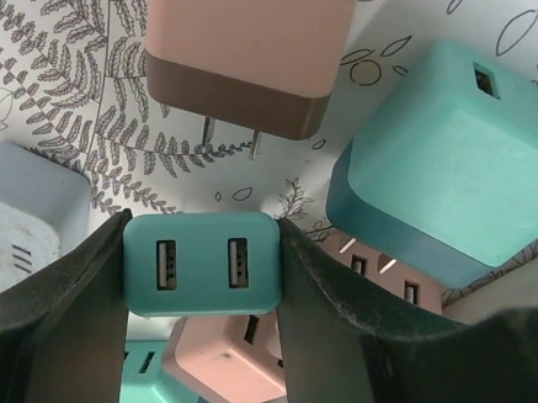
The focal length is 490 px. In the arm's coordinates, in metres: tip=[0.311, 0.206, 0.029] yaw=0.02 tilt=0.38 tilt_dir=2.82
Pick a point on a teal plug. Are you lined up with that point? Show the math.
Teal plug: pixel (202, 266)
Spot straight below the gripper: (224, 189)
Gap right in the image ≈ 0.008 m (as if seen from straight overhead; perspective puts the point's pixel left of the landing spot)
Gap up in the image ≈ 0.014 m (as if seen from straight overhead; perspective puts the point's pixel below the landing spot)
Image right, in the arm's axes = (cos(yaw), sin(yaw)) = (cos(0.02), sin(0.02)) = (1.000, 0.020)
Image up, in the arm's axes = (-sin(yaw), cos(yaw)) = (-0.020, 1.000)
Move = gap right · image right + gap up · image up = 0.008 · (1.000, 0.020) + 0.014 · (-0.020, 1.000) = (0.008, 0.014) m
Target = tip + move = (0.311, 0.206) + (0.008, 0.014) = (0.319, 0.220) m
Distance to move = √(0.008² + 0.014²) = 0.016 m
Lined up (within 0.02 m)? 0.016 < 0.02, so yes
